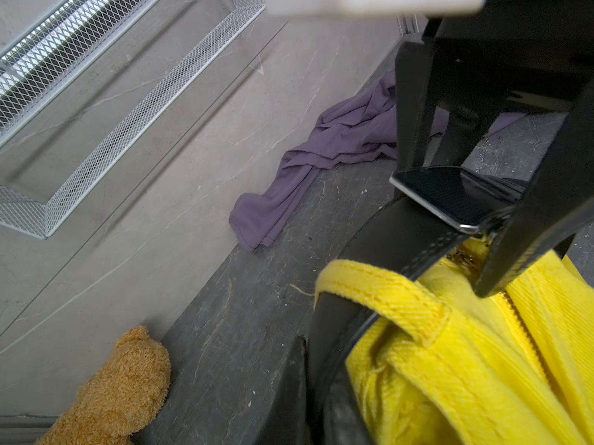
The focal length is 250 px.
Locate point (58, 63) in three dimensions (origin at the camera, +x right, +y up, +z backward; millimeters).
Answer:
(-296, 186, -326)

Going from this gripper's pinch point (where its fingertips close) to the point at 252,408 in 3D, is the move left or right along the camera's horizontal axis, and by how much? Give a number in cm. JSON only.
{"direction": "left", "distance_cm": 7.0}

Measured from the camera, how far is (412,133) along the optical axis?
0.106 metres

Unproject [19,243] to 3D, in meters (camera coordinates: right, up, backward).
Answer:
(-0.414, -0.028, -0.408)

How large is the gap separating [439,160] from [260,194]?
19.65 inches

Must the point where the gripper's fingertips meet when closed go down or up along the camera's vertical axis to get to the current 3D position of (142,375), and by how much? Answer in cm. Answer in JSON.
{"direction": "down", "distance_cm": 17.9}

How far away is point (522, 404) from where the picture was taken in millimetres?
71

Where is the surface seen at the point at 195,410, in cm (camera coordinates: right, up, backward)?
(-16.4, -28.6, -43.2)

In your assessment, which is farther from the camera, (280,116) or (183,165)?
(280,116)

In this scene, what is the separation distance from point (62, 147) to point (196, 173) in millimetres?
190

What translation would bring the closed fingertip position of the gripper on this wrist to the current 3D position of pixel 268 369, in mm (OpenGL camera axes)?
(-49, -162, -296)

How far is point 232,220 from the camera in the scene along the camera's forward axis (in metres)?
0.563

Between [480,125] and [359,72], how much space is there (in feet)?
2.038

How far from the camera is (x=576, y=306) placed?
104 mm

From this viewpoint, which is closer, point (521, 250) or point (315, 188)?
point (521, 250)

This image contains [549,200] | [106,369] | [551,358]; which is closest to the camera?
[549,200]

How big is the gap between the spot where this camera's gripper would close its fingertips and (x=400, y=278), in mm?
45

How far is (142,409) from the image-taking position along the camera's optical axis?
40.4cm

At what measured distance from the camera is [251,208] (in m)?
0.541

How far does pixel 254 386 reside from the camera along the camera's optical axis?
0.392 m

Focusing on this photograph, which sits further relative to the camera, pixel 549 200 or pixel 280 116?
pixel 280 116

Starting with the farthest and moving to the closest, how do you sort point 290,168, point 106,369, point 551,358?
1. point 290,168
2. point 106,369
3. point 551,358

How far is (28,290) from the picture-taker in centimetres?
43.6

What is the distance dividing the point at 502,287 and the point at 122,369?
520 mm

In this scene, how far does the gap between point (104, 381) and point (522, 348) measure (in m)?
0.534

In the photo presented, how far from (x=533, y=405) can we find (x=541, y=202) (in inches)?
2.40

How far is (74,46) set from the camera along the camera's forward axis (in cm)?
32.9
